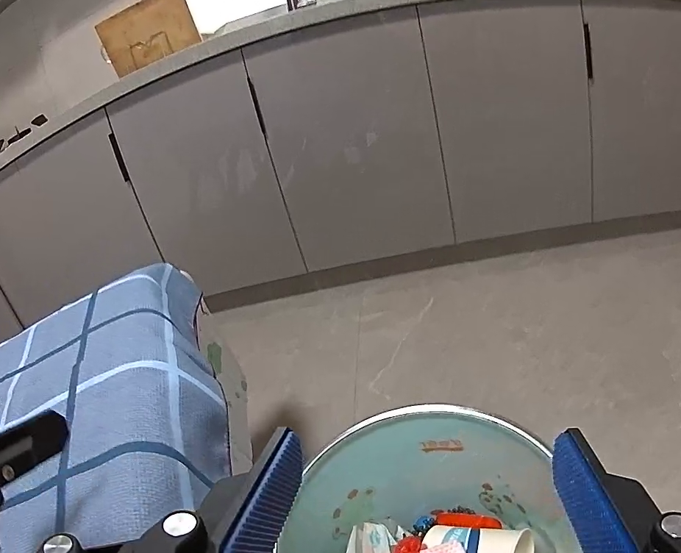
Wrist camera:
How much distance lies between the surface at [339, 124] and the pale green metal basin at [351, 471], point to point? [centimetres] 90.3
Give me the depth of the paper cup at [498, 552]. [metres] 0.280
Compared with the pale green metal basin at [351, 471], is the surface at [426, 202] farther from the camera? Yes
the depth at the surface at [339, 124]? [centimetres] 108.0
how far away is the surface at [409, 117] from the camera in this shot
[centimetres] 105.5
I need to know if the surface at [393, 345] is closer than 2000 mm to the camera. Yes
